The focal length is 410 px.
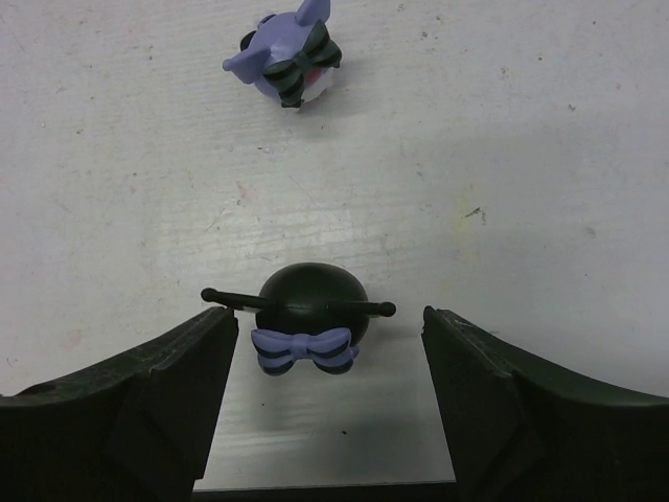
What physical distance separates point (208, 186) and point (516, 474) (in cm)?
16.0

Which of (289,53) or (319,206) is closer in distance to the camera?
(289,53)

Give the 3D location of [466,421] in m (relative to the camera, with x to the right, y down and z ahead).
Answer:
(0.035, 0.045, 0.106)

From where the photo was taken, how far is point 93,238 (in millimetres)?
191

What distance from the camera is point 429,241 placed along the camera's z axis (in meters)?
0.17

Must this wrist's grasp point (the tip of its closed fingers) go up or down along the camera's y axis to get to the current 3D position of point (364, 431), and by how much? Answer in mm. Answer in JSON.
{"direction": "down", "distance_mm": 54}

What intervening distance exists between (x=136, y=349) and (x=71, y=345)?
112 millimetres

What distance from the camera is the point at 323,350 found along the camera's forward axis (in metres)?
0.12

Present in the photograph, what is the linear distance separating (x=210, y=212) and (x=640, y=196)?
18.1cm

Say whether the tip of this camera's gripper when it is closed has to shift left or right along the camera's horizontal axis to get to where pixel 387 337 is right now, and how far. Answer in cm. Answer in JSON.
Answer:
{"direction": "right", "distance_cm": 2.5}

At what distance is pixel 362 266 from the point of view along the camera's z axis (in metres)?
0.17

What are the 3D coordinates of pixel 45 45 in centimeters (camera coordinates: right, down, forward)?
(-14.8, -10.5, 20.9)

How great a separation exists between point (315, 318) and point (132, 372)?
0.05 meters

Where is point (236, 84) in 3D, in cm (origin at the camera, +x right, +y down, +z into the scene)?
(-4.5, -7.8, 19.3)

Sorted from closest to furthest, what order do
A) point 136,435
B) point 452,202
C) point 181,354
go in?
point 136,435 < point 181,354 < point 452,202

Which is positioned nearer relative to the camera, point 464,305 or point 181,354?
point 181,354

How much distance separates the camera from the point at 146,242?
0.614ft

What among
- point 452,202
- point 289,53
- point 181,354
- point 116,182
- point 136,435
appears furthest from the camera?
point 116,182

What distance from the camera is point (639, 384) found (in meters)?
0.15

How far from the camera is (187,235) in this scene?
0.608 ft

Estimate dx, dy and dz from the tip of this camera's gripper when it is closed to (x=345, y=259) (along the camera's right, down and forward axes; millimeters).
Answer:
(8, -14, 26)

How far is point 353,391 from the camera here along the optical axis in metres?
0.17

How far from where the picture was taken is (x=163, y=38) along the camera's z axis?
0.662 ft

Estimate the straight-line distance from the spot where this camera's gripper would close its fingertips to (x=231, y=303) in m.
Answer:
0.04

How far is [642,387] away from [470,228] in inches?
3.45

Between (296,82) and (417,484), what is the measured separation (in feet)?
0.53
